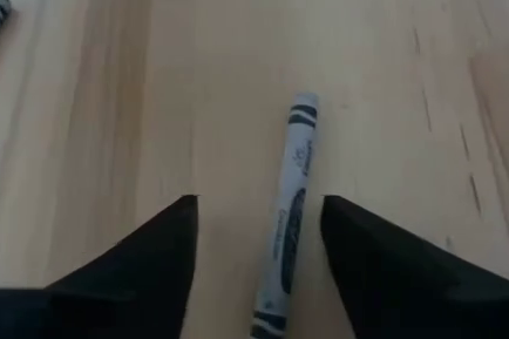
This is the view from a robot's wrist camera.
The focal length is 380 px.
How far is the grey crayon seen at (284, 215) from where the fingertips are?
0.007 metres
